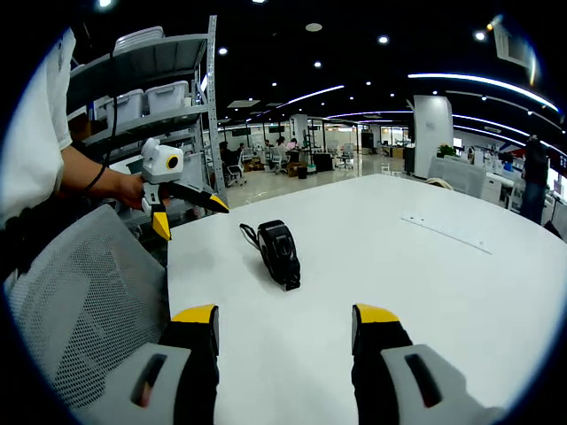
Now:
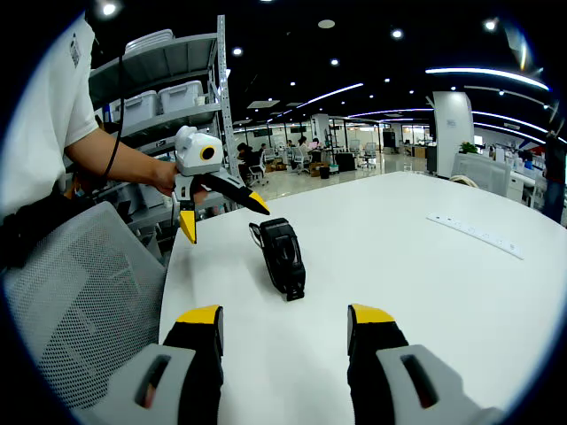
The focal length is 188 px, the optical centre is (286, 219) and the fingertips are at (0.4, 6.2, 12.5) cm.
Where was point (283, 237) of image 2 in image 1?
[282, 237]
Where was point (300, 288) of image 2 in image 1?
[296, 279]
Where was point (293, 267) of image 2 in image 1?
[290, 262]
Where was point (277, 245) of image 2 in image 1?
[277, 243]
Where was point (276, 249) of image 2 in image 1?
[277, 246]
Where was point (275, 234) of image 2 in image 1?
[275, 234]
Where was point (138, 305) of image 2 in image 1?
[145, 303]
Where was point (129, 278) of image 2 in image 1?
[131, 278]
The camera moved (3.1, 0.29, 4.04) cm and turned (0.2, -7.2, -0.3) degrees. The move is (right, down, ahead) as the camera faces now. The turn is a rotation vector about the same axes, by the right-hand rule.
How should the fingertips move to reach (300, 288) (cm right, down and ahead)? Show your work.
Match in image 1: (296, 279)
Lens distortion: small
With the camera's turn undone = (296, 279) rotated by (-0.2, 7.2, 0.3) degrees = (320, 281)
Shift in x = 320 - 300 = 20 px
Pixels from centre = 320 - 286 = 34 px
Depth = (focal length * move right - pixels from centre * move ahead) / shift = (188 * 3.1 - 34 * 4.04) / 20 = (582.8 - 137.36) / 20 = 445.44 / 20 = 22.3 cm
Right of the camera: about 1.7 cm
Down from the camera: about 8.6 cm
From the fingertips = (right, down, depth) - fingertips = (1.7, 8.6, 22.3) - (0.4, 6.2, 12.5) = (1.3, 2.4, 9.8) cm
If I closed now, would that point be between the fingertips? no
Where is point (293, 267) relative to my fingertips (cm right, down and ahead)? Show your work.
Match in image 1: (290, 262)
Lens distortion: small
With the camera's turn undone = (290, 262) rotated by (-0.2, 7.2, 0.3) degrees = (314, 263)
Shift in x = 314 - 293 = 21 px
Pixels from centre = 314 - 286 = 28 px
Depth = (focal length * move right - pixels from centre * move ahead) / shift = (188 * 3.1 - 28 * 4.04) / 21 = (582.8 - 113.12) / 21 = 469.68 / 21 = 22.4 cm
Right of the camera: about 0.9 cm
Down from the camera: about 5.9 cm
From the fingertips = (right, down, depth) - fingertips = (0.9, 5.9, 22.4) - (0.4, 6.2, 12.5) = (0.5, -0.3, 9.9) cm
If I closed now, would that point be between the fingertips? no
